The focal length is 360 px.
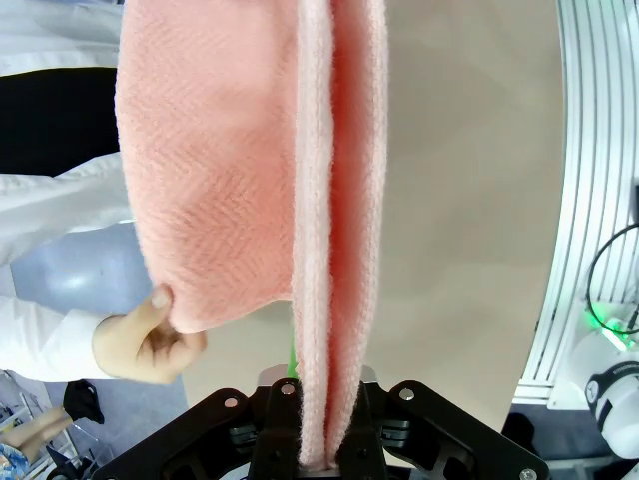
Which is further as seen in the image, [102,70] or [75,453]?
[75,453]

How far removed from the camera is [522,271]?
42.8 centimetres

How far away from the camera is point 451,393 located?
496 millimetres

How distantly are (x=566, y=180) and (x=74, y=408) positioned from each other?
3.024m

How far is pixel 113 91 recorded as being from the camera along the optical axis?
42.5 cm

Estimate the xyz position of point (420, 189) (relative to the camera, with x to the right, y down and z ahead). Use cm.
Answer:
(13.1, -7.2, 44.3)

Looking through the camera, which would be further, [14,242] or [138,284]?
[138,284]

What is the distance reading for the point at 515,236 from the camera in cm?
42.0

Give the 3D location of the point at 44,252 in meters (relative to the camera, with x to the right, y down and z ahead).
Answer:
(-1.930, 0.043, 2.039)

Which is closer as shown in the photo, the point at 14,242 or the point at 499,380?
the point at 14,242

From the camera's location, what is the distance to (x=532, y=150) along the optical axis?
38.9 centimetres

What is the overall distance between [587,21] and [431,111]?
39.4 centimetres

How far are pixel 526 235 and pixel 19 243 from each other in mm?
678

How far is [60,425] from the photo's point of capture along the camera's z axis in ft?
6.450

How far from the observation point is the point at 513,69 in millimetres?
370

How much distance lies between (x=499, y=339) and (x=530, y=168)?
0.239 m

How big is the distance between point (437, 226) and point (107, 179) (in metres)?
0.474

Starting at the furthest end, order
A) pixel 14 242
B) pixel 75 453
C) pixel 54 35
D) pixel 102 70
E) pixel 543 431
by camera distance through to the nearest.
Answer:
pixel 75 453, pixel 543 431, pixel 102 70, pixel 14 242, pixel 54 35

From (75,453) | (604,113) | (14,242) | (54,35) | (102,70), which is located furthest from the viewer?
(75,453)

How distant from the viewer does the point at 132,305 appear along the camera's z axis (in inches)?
72.76

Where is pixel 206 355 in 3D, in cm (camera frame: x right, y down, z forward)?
(-20.2, 19.7, 61.3)

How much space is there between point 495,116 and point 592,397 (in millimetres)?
477

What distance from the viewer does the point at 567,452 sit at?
1.402 m
